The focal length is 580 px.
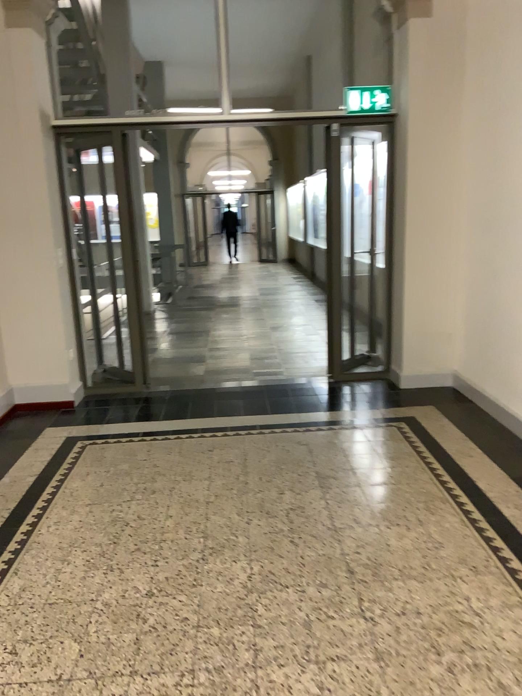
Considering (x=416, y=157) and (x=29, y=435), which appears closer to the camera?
(x=29, y=435)

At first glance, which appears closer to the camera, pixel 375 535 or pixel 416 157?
pixel 375 535

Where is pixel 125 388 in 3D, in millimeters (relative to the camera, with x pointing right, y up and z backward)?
(-1160, -363, -4902)

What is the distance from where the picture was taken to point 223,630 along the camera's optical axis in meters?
2.05

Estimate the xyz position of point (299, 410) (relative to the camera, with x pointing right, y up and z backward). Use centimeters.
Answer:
(28, -48, -433)

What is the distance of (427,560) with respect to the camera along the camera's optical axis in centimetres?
242

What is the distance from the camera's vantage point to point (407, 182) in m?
4.43

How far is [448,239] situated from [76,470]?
10.5ft

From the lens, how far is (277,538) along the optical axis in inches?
103

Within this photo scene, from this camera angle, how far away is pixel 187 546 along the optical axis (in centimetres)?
258

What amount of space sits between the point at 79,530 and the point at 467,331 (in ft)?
10.5

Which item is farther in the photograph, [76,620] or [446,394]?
[446,394]

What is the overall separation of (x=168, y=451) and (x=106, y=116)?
2678 millimetres

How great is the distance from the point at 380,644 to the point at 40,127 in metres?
4.09

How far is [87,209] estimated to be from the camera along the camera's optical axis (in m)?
4.78

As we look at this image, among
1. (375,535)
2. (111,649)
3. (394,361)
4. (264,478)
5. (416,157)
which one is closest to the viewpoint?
(111,649)

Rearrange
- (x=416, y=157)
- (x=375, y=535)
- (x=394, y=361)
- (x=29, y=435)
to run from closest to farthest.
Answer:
1. (x=375, y=535)
2. (x=29, y=435)
3. (x=416, y=157)
4. (x=394, y=361)

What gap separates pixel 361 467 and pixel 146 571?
1408mm

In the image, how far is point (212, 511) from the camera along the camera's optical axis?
288 cm

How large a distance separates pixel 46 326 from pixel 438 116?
11.1 feet

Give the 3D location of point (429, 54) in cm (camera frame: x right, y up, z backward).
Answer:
(122, 213, -423)

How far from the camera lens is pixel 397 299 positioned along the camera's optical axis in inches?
186

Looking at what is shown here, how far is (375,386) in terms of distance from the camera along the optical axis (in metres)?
4.78
